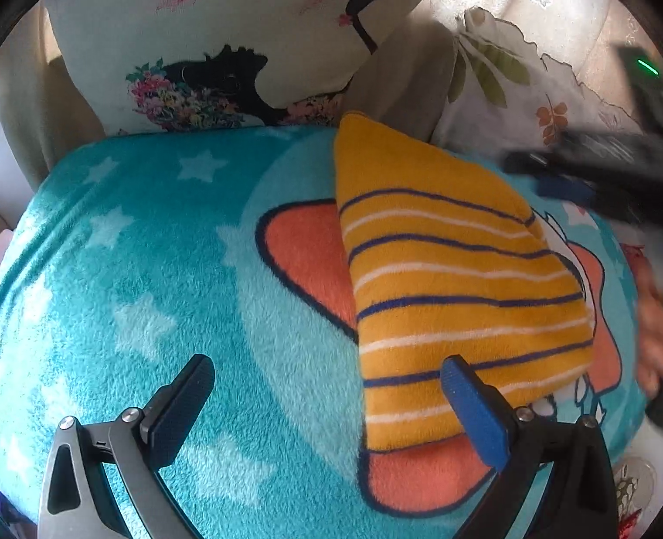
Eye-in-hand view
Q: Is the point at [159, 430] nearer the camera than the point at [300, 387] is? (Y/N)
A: Y
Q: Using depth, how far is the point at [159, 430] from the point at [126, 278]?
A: 164 mm
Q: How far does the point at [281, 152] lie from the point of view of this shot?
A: 266 mm
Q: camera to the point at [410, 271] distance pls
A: 155 mm
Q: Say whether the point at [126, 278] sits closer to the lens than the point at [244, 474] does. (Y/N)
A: N
